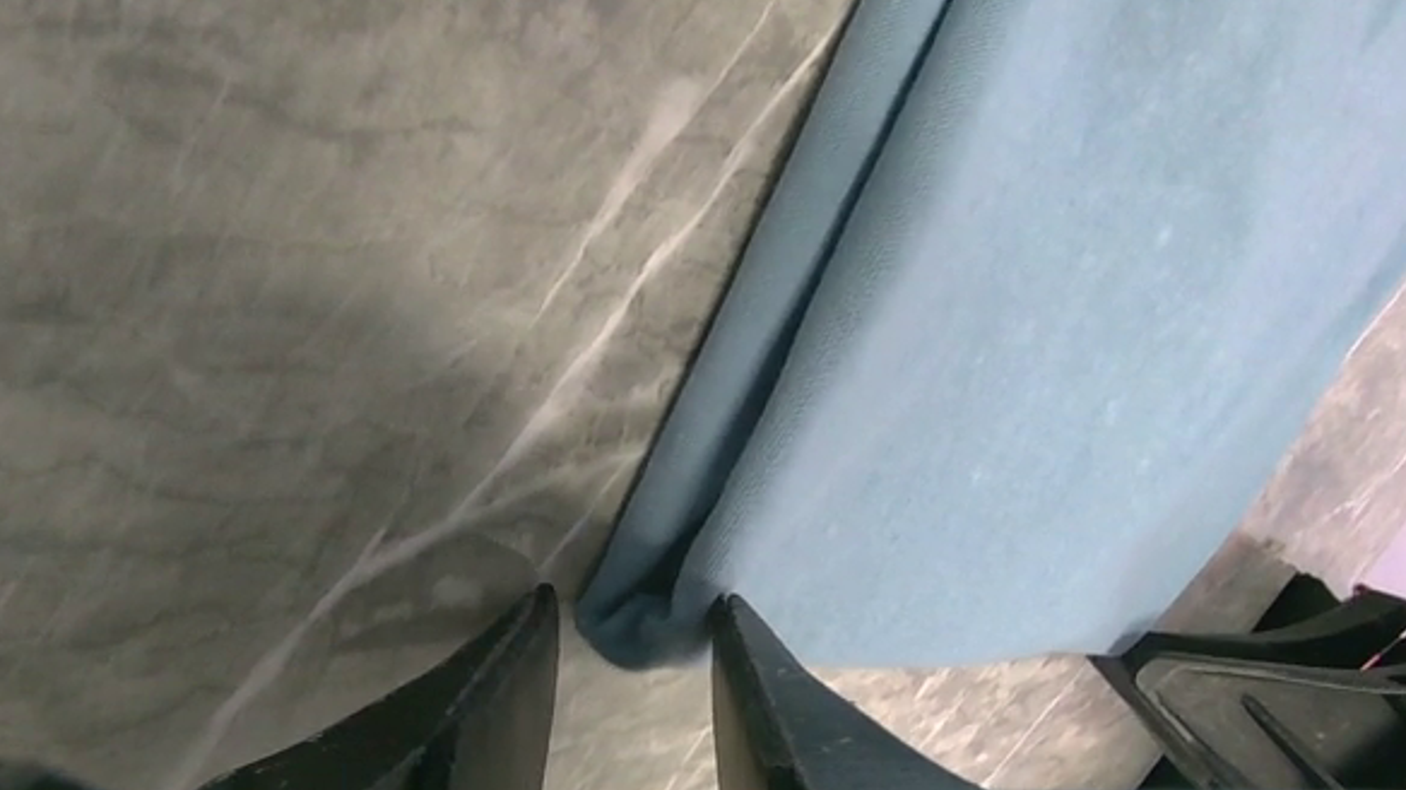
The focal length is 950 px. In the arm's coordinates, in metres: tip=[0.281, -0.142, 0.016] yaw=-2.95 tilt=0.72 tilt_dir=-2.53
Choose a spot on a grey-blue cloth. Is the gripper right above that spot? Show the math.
Grey-blue cloth: pixel (1106, 193)
Spot straight below the gripper: (601, 587)
Error right in the picture: about 0.098 m
Error up in the picture: about 0.050 m
Picture right, in the arm's axes = (cos(yaw), sin(yaw)) = (cos(-2.95), sin(-2.95)) = (-0.982, -0.190)
Picture up, in the arm's axes = (-sin(yaw), cos(yaw)) = (0.190, -0.982)
Move = error right * picture right + error up * picture up = 0.098 * (-0.982, -0.190) + 0.050 * (0.190, -0.982) = (-0.087, -0.068) m
Target = tip + move = (0.281, -0.142) + (-0.087, -0.068) = (0.194, -0.210) m
Length of the move = sqrt((-0.087)^2 + (-0.068)^2) = 0.110 m
Lined up (within 0.02 m)? 0.110 >= 0.02, so no
